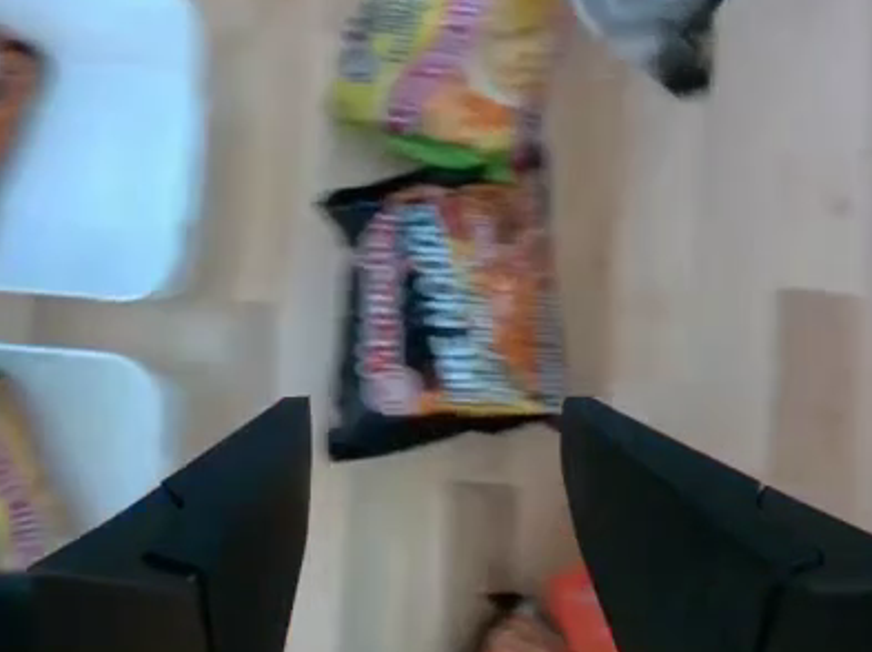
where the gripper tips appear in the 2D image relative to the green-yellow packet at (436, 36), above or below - below
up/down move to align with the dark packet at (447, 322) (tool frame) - down by 7 centimeters
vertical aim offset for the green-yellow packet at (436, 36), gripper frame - up by 6 centimeters
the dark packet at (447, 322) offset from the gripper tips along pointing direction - 22 centimeters
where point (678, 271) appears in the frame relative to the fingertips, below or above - above
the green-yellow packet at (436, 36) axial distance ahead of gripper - 29 centimeters
